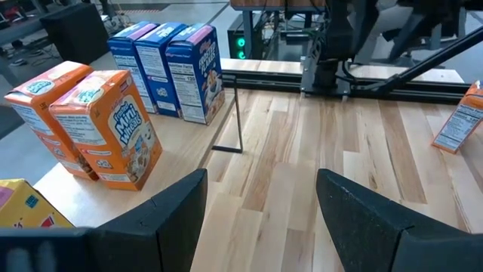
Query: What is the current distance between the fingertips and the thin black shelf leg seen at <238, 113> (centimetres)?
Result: 44.1cm.
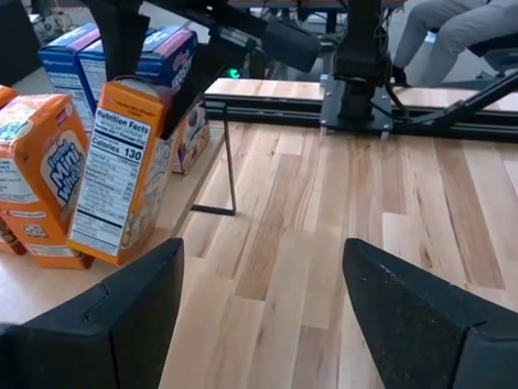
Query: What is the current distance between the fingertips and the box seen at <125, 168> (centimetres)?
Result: 15.4cm.
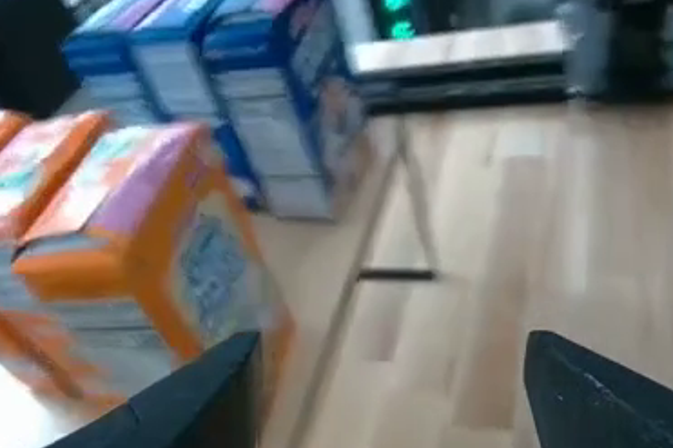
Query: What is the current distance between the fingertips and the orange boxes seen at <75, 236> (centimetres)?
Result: 11.4cm.
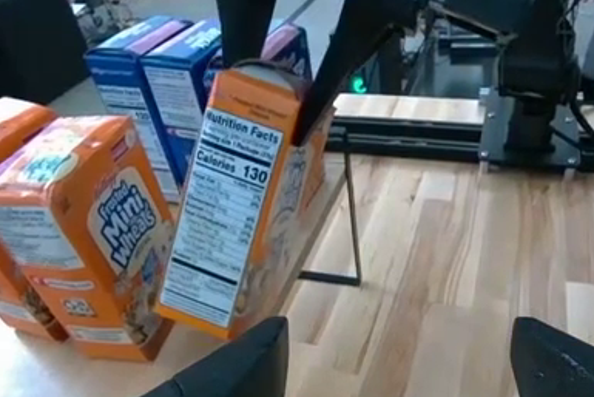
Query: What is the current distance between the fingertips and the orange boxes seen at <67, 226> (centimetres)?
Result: 18.2cm.
